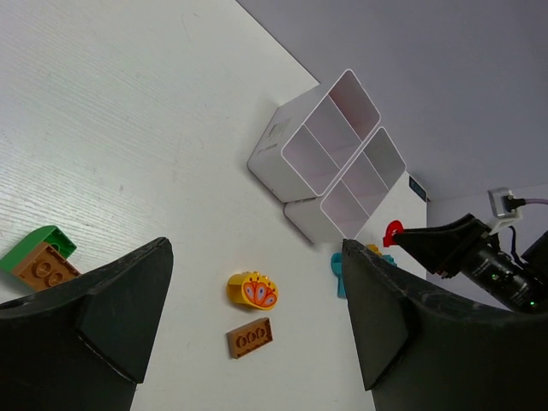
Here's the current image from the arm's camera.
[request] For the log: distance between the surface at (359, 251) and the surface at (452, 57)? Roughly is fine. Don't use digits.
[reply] Fifty-six centimetres.
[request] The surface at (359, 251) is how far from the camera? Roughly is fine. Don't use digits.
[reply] Twelve centimetres.
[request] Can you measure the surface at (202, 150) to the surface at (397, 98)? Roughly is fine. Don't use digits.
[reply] Forty-two centimetres.
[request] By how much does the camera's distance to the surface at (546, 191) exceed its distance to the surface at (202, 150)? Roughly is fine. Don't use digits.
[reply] Thirty-six centimetres.
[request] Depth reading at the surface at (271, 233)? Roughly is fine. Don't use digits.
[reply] Fifty centimetres.
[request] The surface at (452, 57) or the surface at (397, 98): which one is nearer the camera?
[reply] The surface at (452, 57).
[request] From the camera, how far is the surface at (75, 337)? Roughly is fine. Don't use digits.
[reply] Eight centimetres.
